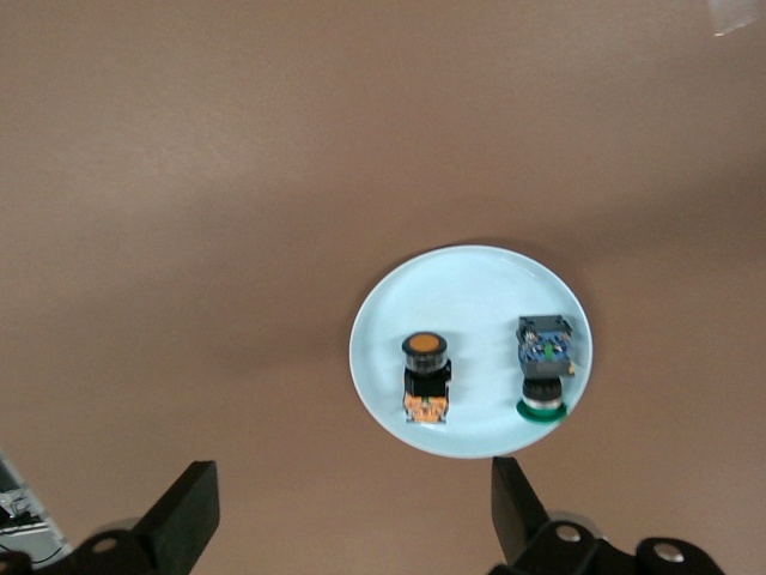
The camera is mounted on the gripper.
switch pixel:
(426, 377)
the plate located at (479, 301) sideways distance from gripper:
8.0 cm to the right.
